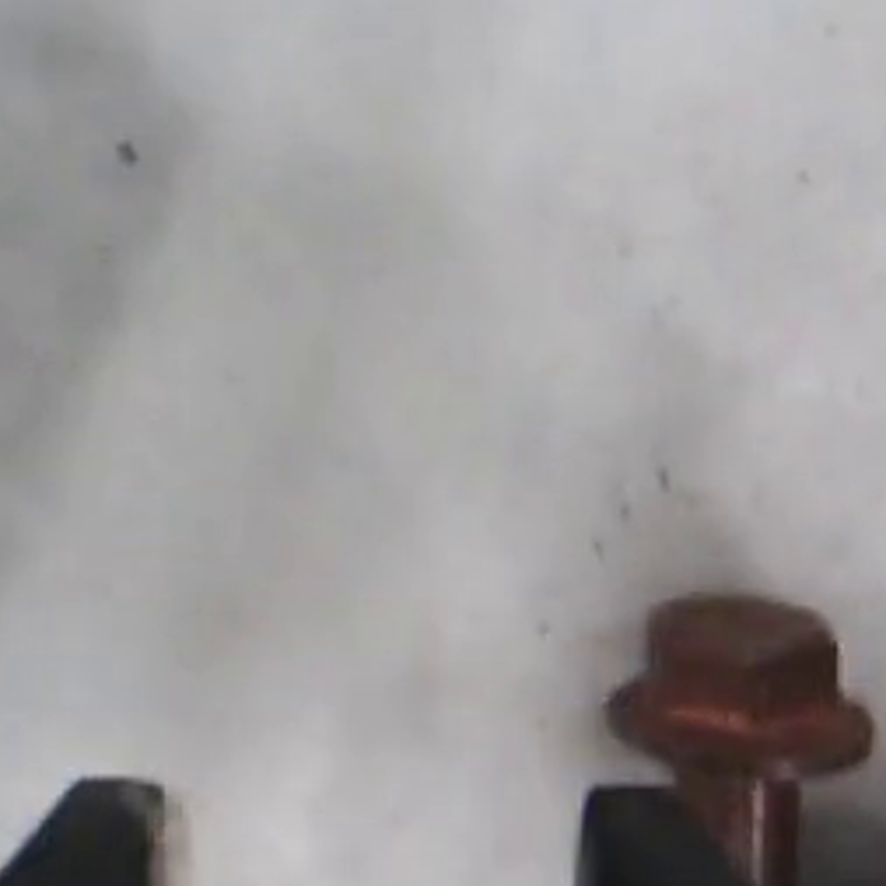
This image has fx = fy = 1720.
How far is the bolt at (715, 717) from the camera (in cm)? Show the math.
Actual size ~ 1.7 cm
Opposite edges: (632, 676), (832, 776)
Size in the image = sqrt((832 - 632)**2 + (776 - 676)**2) = 224 px
Distance = focal length * actual size / size in the image = 1720 * 1.7 / 224 = 13.1 cm
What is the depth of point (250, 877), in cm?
14.9
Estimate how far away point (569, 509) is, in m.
0.15
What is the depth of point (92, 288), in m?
0.14
